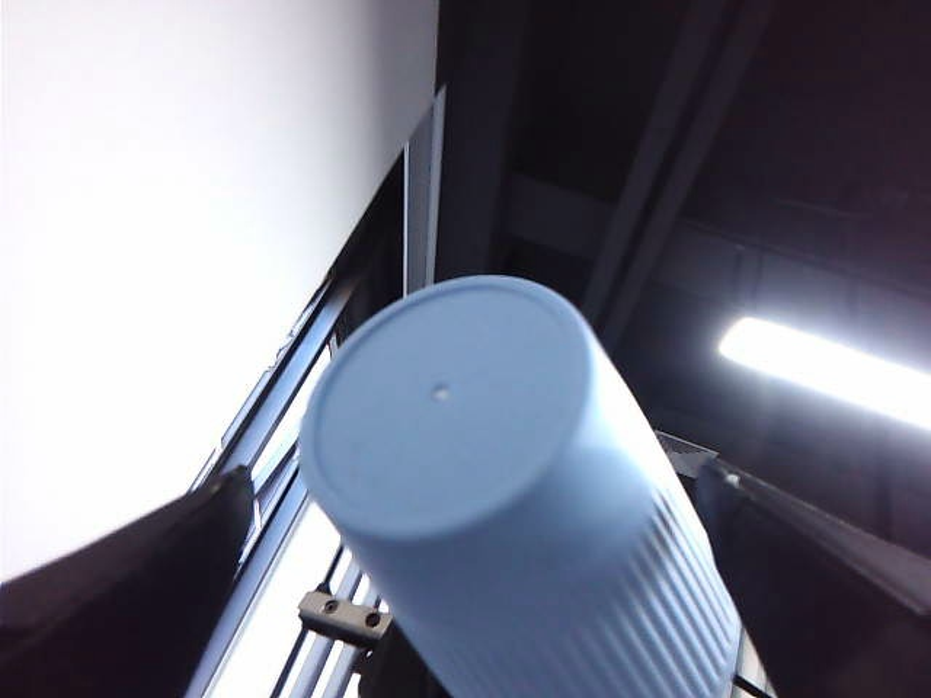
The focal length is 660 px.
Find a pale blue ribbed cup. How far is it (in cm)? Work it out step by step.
Location: (480, 436)
Endpoints: (390, 605), (657, 439)
Size in pixels = √((657 - 390)² + (605 - 439)²) = 314 px
True size ≈ 5.3 cm
Depth = focal length · true size / size in pixels = 660 · 5.3 / 314 = 11.1 cm
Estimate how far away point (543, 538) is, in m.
0.098
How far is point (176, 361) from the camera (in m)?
1.107
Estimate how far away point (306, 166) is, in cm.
128.8
